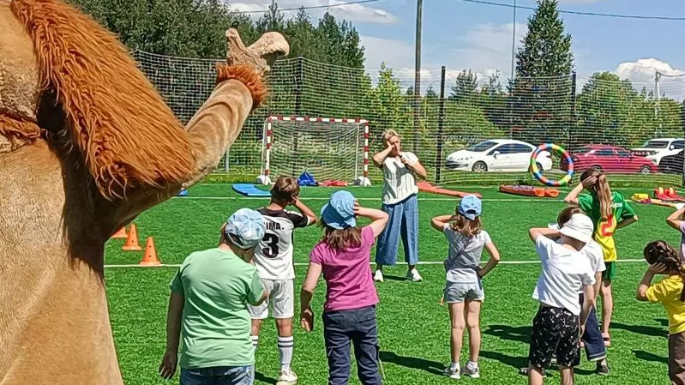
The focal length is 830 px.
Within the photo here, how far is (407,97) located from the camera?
1064 inches

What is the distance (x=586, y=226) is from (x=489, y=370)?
1.88 meters

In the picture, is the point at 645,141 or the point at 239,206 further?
the point at 645,141

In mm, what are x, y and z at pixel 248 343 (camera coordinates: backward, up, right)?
(-4510, -795, -493)

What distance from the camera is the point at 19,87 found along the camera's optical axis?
93.3 inches

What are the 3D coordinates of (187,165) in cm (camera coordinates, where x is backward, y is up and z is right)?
(-248, 8, -45)

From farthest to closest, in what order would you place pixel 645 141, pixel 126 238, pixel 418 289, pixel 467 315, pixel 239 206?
pixel 645 141 → pixel 239 206 → pixel 126 238 → pixel 418 289 → pixel 467 315

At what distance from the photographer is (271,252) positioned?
667cm

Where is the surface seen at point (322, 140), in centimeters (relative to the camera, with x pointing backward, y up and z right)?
(-2576, 162, -60)

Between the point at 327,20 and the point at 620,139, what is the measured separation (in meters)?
30.8

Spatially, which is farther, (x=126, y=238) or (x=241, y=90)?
(x=126, y=238)

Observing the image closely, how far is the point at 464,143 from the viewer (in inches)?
1092

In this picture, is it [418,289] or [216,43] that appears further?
[216,43]

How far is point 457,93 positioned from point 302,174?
22.1ft

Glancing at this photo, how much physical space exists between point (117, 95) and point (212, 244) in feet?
35.9

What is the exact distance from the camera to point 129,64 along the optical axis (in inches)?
99.6

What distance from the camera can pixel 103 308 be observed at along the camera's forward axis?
2491 mm

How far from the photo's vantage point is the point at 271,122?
24270 mm

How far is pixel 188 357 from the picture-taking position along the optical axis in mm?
4421

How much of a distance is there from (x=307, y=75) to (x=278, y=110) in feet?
4.57

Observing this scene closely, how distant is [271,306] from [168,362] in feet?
7.31

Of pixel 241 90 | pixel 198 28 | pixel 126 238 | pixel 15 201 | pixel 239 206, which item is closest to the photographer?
pixel 15 201

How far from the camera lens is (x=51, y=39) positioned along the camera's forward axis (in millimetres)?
2395
